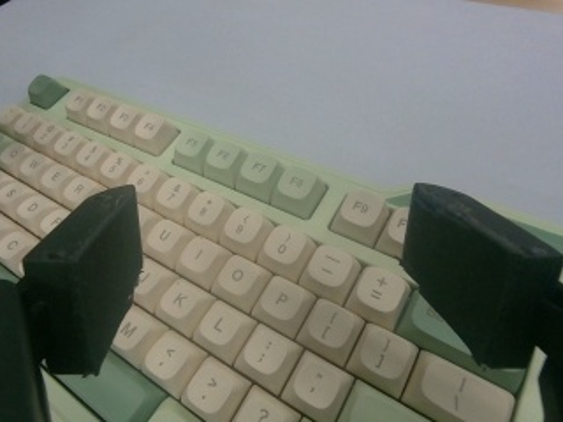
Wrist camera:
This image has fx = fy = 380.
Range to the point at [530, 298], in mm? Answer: around 71 mm
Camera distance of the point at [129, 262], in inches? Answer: around 3 in
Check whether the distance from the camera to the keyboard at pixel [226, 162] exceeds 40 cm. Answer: no
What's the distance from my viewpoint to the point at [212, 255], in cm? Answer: around 15 cm
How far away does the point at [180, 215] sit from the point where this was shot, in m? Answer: around 0.16 m
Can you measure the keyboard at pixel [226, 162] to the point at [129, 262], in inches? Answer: around 4 in
